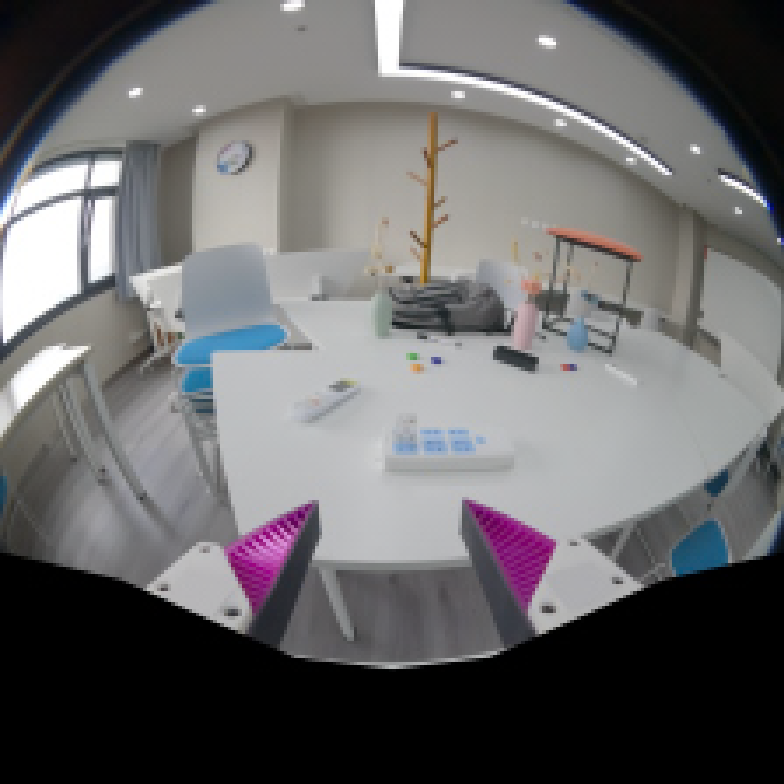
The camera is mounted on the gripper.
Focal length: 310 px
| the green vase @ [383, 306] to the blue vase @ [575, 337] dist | 0.724 metres |
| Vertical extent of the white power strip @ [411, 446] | 0.061 metres |
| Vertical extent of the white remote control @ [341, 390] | 0.029 metres |
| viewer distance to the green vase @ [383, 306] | 0.937 metres |
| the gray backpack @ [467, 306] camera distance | 1.030 metres |
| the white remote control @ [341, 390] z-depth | 0.631 metres |
